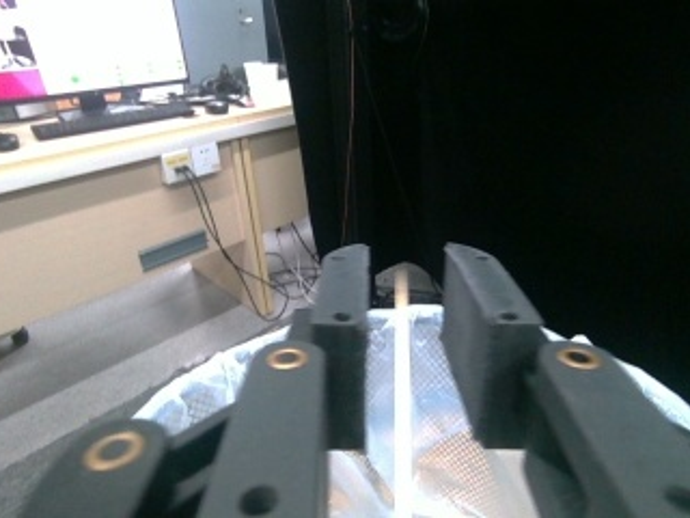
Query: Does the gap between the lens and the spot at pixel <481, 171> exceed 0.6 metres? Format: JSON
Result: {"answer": true}
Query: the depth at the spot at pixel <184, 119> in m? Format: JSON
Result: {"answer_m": 1.42}
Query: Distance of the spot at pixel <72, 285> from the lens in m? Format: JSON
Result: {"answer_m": 1.28}
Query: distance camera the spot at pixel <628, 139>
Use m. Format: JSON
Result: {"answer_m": 0.90}
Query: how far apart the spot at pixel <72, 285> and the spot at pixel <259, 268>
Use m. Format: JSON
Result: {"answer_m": 0.58}
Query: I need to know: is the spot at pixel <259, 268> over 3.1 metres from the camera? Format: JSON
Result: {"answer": false}
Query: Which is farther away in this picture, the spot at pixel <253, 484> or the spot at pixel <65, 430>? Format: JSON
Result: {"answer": "spot at pixel <65, 430>"}
